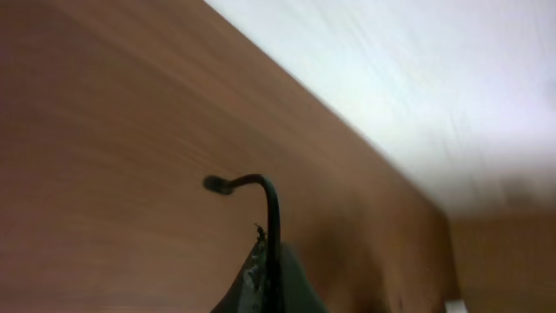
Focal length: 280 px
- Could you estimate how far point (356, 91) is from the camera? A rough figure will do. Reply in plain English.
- Depth: 55 cm.
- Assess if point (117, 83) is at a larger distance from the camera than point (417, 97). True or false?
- False.
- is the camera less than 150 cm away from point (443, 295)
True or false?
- True.
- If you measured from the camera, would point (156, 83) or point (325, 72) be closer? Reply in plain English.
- Point (156, 83), it seems.
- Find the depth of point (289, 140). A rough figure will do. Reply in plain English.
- It's roughly 47 cm from the lens.
